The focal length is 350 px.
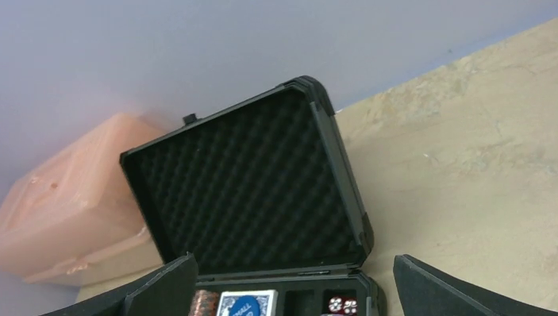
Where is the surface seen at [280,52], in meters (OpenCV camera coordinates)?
(0.003, -0.153, 0.512)

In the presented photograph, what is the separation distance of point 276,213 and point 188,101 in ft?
0.929

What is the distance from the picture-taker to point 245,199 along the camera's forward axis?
444mm

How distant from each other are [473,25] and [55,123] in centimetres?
71.7

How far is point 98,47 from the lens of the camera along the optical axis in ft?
1.723

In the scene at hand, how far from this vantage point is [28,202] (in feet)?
2.152

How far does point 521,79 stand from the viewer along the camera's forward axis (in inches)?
16.28

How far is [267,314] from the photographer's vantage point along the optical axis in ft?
1.304

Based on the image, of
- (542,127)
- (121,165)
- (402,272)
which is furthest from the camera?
(121,165)

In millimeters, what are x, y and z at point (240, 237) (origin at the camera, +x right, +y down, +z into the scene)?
(-51, 106, 464)

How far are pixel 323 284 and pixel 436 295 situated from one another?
303 millimetres

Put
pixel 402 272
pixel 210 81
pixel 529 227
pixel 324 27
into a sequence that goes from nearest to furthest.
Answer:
1. pixel 402 272
2. pixel 529 227
3. pixel 324 27
4. pixel 210 81

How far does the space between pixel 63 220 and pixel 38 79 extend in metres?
0.235

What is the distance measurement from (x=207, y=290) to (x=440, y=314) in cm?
44.2

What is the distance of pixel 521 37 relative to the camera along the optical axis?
1.454ft

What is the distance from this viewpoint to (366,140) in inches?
20.37

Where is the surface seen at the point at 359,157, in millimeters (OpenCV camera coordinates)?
(121, 0, 509)

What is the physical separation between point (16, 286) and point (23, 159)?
27.0cm

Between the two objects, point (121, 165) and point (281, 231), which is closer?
point (281, 231)

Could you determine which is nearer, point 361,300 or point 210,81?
point 361,300

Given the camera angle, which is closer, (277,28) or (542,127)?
(542,127)

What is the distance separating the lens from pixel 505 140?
1.273 ft

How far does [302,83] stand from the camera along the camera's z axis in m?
0.339
